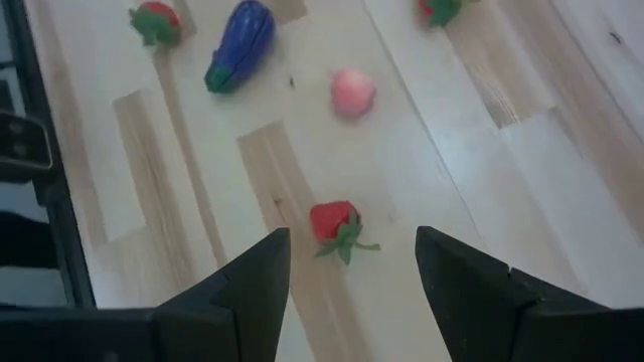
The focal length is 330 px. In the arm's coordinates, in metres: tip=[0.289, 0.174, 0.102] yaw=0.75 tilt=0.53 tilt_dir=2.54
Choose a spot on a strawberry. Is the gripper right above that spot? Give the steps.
Strawberry: at (334, 215)
Where the gripper would land: (360, 236)
Gap right in the image ≈ -0.016 m
Gap up in the image ≈ 0.014 m
Image right, in the arm's axes = (cos(yaw), sin(yaw)) = (cos(0.75), sin(0.75)) = (0.732, 0.682)
Image up, in the arm's axes = (-sin(yaw), cos(yaw)) = (-0.682, 0.732)
Move = gap right × image right + gap up × image up = -0.016 × (0.732, 0.682) + 0.014 × (-0.682, 0.732) = (-0.021, -0.001) m
Goal = tip + move = (0.289, 0.174) + (-0.021, -0.001) = (0.268, 0.173) m
Length of the move = √((-0.021)² + (-0.001)²) = 0.021 m
Lined up (within 0.02 m)? 0.021 ≥ 0.02, so no
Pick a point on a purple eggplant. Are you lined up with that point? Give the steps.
Purple eggplant: at (247, 39)
Where the gripper would land: (360, 236)
Gap right in the image ≈ -0.080 m
Gap up in the image ≈ 0.140 m
Image right, in the arm's axes = (cos(yaw), sin(yaw)) = (cos(0.75), sin(0.75)) = (0.732, 0.682)
Image up, in the arm's axes = (-sin(yaw), cos(yaw)) = (-0.682, 0.732)
Move = gap right × image right + gap up × image up = -0.080 × (0.732, 0.682) + 0.140 × (-0.682, 0.732) = (-0.154, 0.048) m
Goal = tip + move = (0.289, 0.174) + (-0.154, 0.048) = (0.135, 0.222) m
Length of the move = √((-0.154)² + 0.048²) = 0.161 m
Lined up (within 0.02 m)? 0.161 ≥ 0.02, so no
